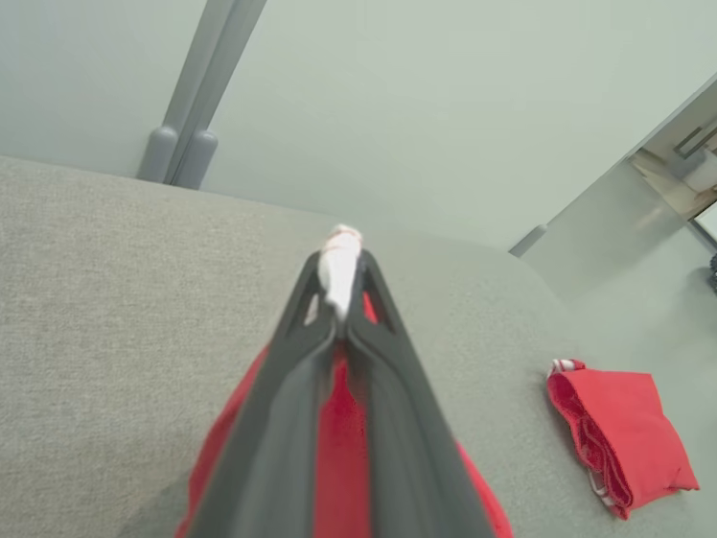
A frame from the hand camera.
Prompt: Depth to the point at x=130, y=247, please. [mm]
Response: 350

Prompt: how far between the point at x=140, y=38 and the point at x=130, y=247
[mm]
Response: 370

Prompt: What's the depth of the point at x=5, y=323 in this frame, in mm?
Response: 262

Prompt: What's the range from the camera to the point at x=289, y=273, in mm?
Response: 428

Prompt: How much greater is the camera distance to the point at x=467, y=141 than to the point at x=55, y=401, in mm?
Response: 694

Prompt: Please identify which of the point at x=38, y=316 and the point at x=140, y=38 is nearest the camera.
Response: point at x=38, y=316

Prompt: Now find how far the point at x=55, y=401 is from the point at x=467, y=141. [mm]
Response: 863

